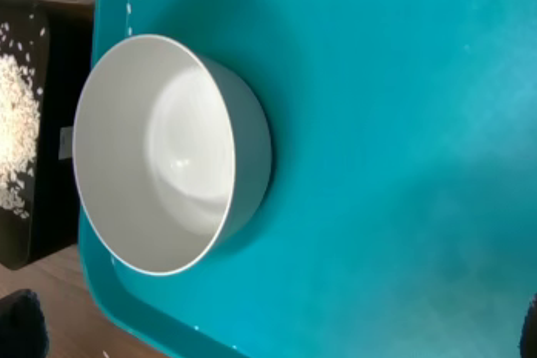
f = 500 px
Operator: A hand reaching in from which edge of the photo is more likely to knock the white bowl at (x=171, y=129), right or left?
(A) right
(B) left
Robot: B
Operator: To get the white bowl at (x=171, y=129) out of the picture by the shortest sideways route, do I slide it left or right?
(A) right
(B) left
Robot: B
